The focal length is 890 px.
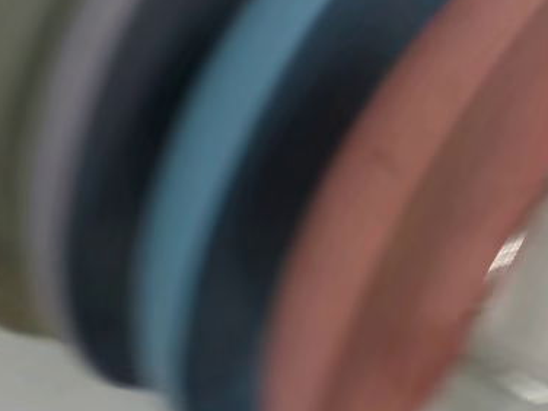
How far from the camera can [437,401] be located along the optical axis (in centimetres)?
37.4

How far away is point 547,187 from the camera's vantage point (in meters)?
0.37

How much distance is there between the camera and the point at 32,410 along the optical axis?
0.42 m

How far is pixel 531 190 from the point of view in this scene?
356 millimetres

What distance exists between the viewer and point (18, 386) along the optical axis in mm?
427

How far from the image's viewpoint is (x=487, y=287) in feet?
1.22

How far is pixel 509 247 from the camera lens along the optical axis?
1.229 ft

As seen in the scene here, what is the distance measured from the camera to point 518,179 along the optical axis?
342mm

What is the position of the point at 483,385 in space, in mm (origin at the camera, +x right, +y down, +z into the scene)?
(88, 76, 370)

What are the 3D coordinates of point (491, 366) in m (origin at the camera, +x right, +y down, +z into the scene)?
(0.092, 0.068, 0.371)

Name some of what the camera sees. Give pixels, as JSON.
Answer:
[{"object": "pink plate", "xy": [458, 212]}]

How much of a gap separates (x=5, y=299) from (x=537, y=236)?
219mm
